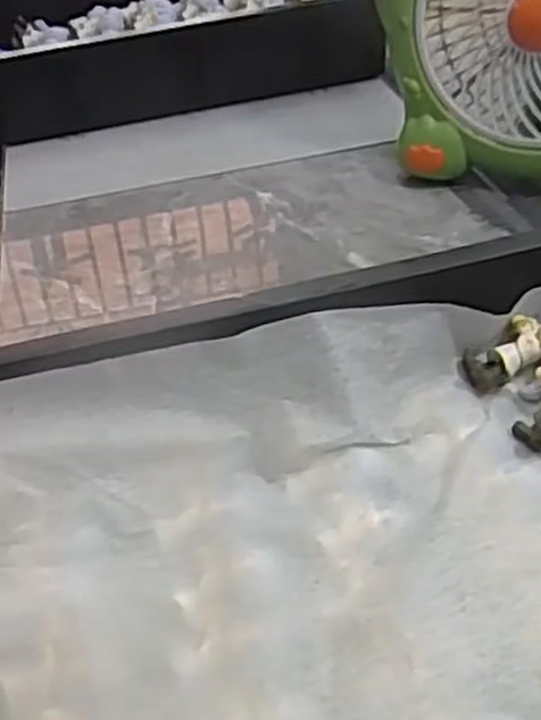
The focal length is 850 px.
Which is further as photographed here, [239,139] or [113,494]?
[239,139]

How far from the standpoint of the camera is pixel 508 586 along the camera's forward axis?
33.6 centimetres

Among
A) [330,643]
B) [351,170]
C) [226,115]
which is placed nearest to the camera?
[330,643]

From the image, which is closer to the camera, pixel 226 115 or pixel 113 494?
pixel 113 494

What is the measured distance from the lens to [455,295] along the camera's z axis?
1.435ft

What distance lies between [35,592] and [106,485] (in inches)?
2.29

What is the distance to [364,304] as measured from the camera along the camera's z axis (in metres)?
0.428

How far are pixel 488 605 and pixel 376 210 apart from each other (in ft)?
1.324

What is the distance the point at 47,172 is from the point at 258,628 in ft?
1.912

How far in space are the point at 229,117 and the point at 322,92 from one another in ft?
0.340

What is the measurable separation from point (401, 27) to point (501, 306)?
0.985ft

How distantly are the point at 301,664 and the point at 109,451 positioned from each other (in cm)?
13.6

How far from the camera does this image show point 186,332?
41.2 cm

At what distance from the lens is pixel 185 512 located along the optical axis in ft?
1.298

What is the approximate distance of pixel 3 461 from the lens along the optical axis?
1.258ft

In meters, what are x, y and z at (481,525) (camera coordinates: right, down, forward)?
(0.087, 0.070, 0.358)

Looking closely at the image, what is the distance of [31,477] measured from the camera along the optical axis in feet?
1.265

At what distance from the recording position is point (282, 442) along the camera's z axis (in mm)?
415

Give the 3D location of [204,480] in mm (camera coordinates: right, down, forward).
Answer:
(-32, 58, 405)

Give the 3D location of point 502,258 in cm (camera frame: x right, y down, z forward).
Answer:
(11.6, -5.0, 43.5)

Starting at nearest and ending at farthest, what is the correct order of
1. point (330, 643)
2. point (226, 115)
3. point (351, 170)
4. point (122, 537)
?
point (330, 643) → point (122, 537) → point (351, 170) → point (226, 115)

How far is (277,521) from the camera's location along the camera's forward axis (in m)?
0.383

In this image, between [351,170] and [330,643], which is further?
[351,170]
